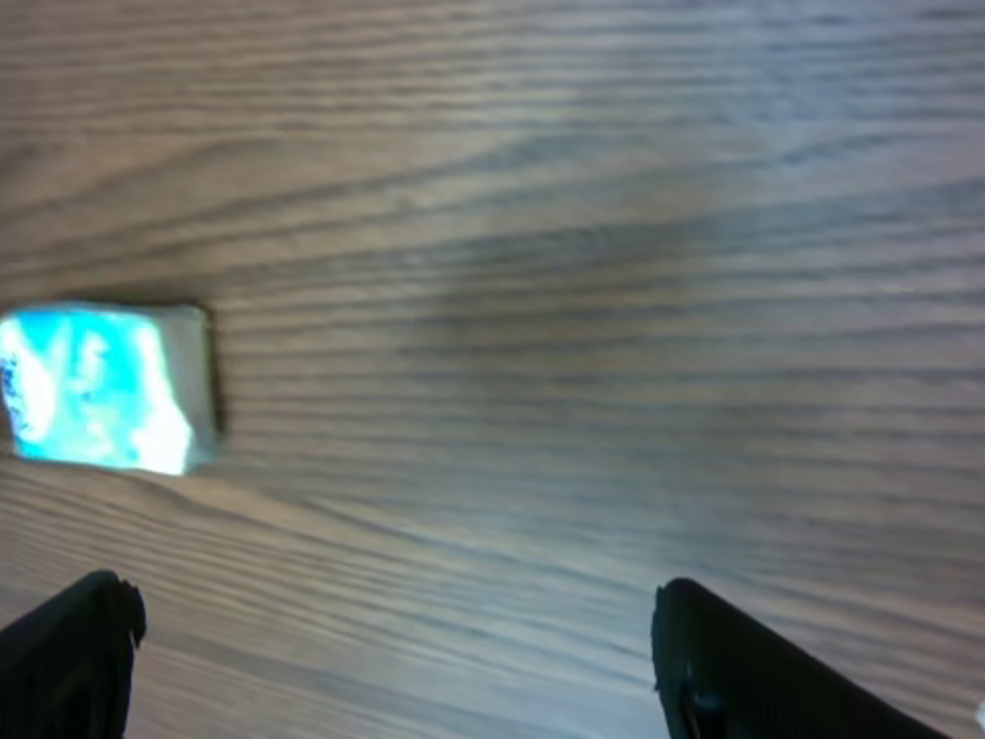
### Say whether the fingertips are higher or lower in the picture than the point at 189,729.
Higher

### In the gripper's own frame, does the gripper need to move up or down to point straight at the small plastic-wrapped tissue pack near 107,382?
Down

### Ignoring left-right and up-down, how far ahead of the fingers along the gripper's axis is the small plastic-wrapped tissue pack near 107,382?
Approximately 120 mm

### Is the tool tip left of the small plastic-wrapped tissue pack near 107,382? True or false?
False

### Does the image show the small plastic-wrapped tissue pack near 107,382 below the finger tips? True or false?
False

